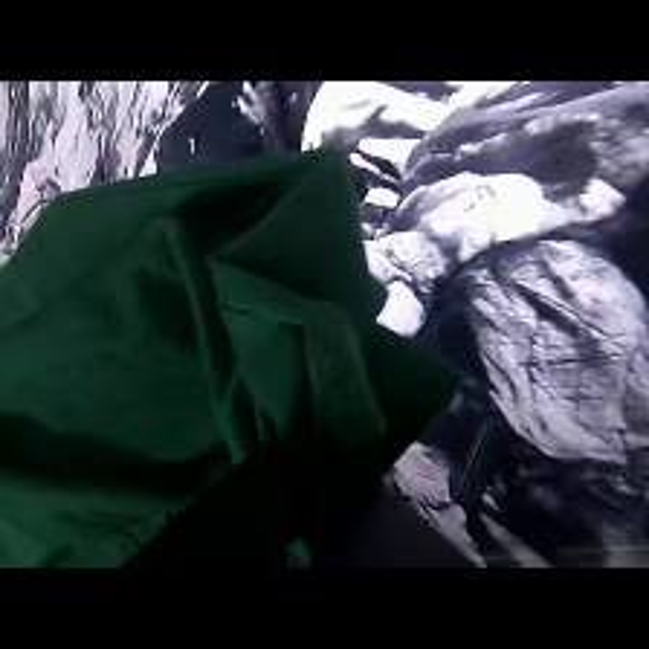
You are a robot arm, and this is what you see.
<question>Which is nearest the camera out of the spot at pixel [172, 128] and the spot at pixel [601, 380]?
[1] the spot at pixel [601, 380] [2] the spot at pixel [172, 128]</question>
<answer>1</answer>
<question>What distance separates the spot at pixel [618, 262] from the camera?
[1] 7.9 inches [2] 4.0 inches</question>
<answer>1</answer>
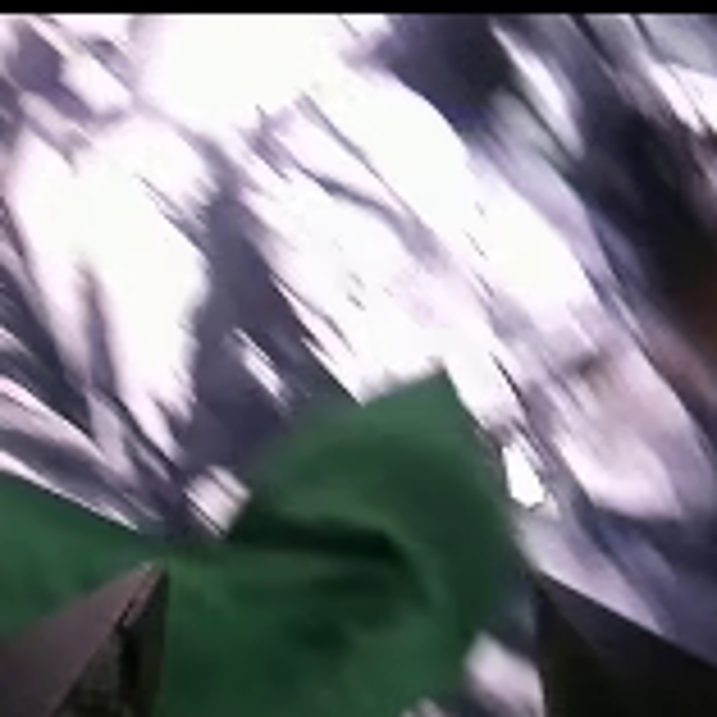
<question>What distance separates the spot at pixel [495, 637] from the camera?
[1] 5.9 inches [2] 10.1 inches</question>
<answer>2</answer>
